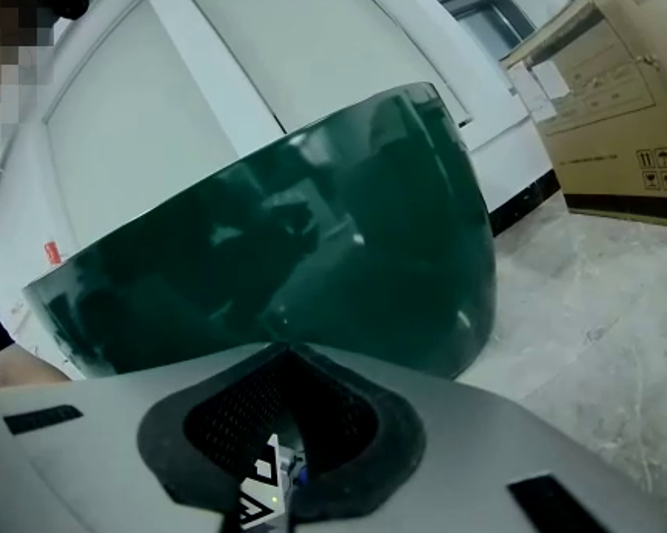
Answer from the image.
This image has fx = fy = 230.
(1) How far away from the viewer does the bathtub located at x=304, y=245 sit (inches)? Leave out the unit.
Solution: 12.0
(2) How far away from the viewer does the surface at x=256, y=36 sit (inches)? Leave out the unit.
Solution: 32.5
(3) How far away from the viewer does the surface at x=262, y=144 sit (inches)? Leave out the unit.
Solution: 33.1
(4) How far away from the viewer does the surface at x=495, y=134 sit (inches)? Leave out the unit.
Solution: 33.0
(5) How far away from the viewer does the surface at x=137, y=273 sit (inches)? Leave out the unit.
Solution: 10.6
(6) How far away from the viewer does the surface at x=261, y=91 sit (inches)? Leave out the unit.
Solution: 36.1
